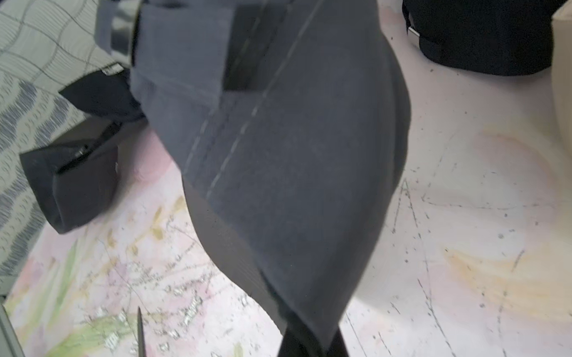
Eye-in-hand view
- depth from camera for the spot at pixel (473,27)
1) 0.231 m
2) 0.139 m
- 1) 0.231 m
- How far off is the spot at pixel (438,329) from whoever took this picture?
1) 0.220 m
2) 0.817 m
3) 0.424 m
4) 1.573 m
- 1) 0.220 m
- Estimate how far from the lens the spot at pixel (415,223) is.
1) 0.250 m
2) 0.394 m
- 1) 0.250 m
- Determine the distance from the spot at pixel (513,116) to the spot at pixel (405,191).
1) 0.231 m
2) 0.111 m
- 2) 0.111 m
